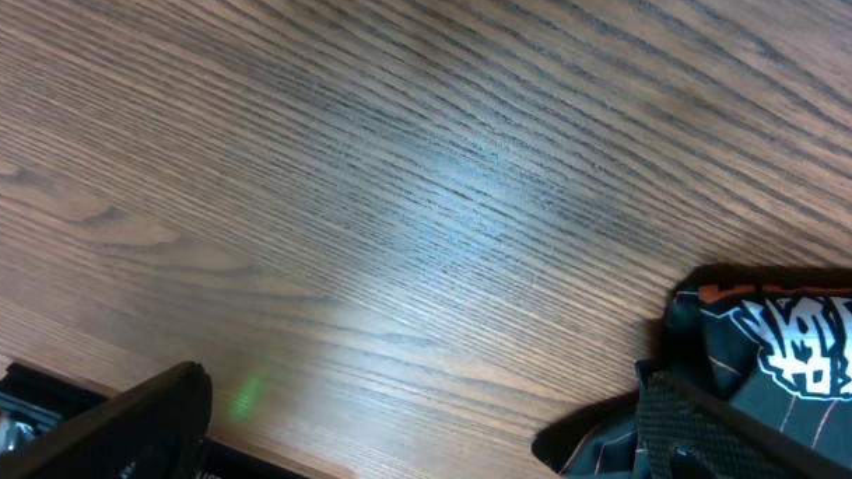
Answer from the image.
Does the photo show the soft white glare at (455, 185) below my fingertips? No.
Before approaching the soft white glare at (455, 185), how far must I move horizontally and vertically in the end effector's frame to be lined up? Shift 0.3 in right and 0.9 in up.
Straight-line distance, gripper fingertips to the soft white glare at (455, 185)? Something like 2.6 in.
